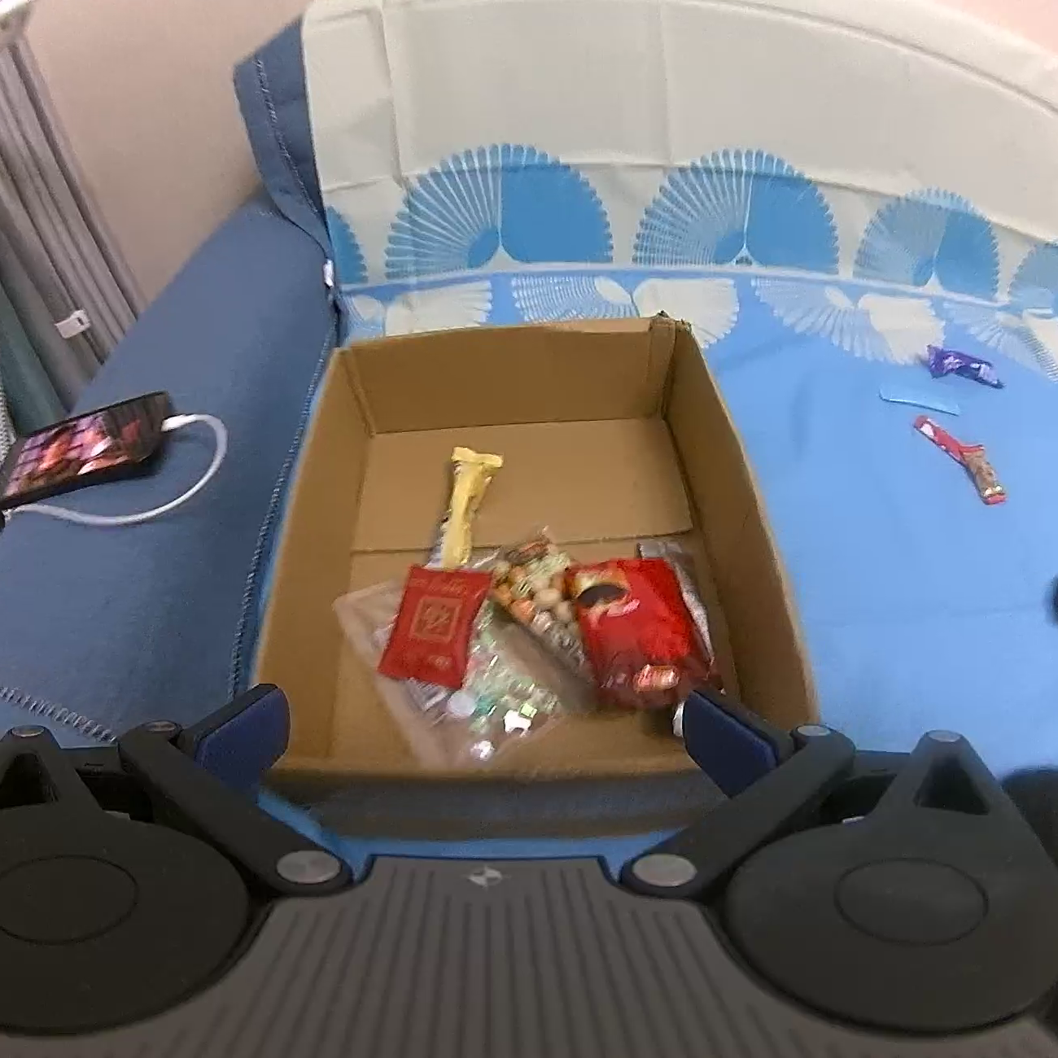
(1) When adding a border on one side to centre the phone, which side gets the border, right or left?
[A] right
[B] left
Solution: B
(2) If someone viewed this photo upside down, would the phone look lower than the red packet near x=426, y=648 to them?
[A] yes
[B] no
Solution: A
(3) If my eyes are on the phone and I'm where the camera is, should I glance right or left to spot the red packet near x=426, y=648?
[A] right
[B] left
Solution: A
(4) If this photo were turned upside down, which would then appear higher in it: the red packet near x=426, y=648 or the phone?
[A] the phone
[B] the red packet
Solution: B
